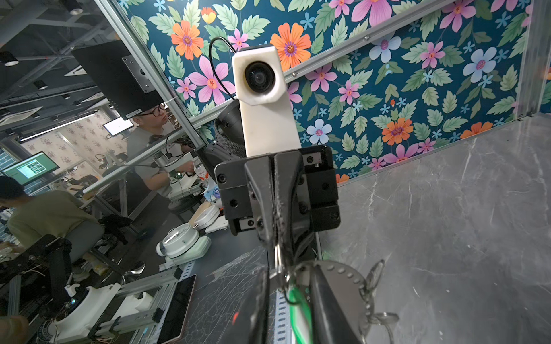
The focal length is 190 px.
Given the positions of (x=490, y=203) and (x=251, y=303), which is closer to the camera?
(x=251, y=303)

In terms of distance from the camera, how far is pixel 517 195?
1.393 ft

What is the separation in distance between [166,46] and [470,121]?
3.231 feet

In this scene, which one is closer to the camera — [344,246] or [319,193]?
[319,193]

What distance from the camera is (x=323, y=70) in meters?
0.586

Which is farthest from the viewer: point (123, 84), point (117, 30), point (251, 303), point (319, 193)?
point (123, 84)

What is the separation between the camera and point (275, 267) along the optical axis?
0.288 ft

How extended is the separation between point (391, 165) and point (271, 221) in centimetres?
73.6

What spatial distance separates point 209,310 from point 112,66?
2.467ft

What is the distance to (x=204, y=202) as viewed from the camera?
3.010 feet

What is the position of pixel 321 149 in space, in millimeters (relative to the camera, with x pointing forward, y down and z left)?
(174, -14, -29)

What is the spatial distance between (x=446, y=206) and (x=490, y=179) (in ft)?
0.428

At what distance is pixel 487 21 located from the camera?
52.3 cm

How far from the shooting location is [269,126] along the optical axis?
17.5 centimetres

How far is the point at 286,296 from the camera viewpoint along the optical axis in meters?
0.090

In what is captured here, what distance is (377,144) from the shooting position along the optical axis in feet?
2.293

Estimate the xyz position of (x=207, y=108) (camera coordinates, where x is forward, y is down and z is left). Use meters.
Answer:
(0.632, -0.176, 0.264)
